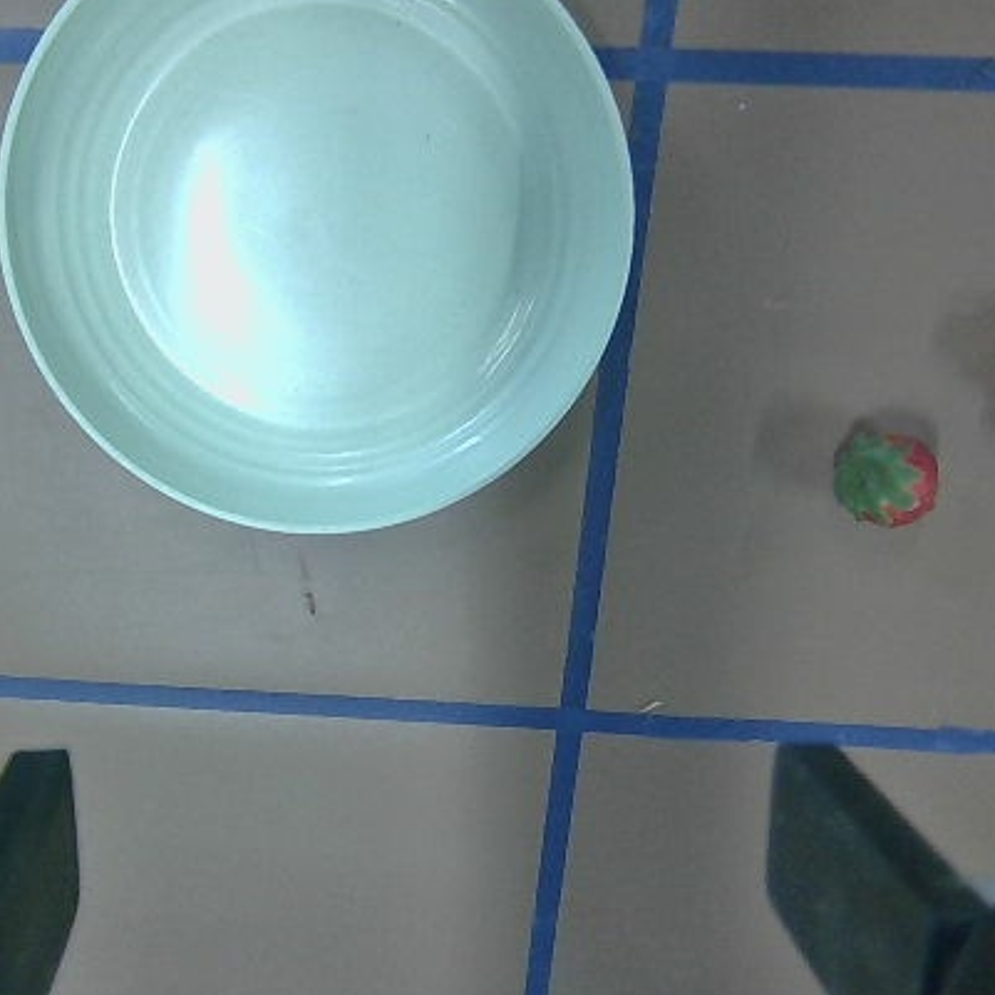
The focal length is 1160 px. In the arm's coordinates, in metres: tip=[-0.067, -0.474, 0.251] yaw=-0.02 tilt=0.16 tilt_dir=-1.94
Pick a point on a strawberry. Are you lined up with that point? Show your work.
Strawberry: at (889, 477)
Where the gripper would land: (426, 348)
Gap right in the image: about 0.148 m
Gap up in the image: about -0.039 m
Image right, in the arm's axes = (cos(yaw), sin(yaw)) = (cos(-0.02), sin(-0.02)) = (1.000, -0.020)
Image up, in the arm's axes = (-sin(yaw), cos(yaw)) = (0.020, 1.000)
Move = gap right * image right + gap up * image up = 0.148 * (1.000, -0.020) + (-0.039) * (0.020, 1.000) = (0.147, -0.042) m
New position = tip + move = (-0.067, -0.474) + (0.147, -0.042) = (0.080, -0.516) m
Distance to move = sqrt(0.147^2 + (-0.042)^2) = 0.153 m
Lined up (within 0.02 m)? 0.153 >= 0.02, so no
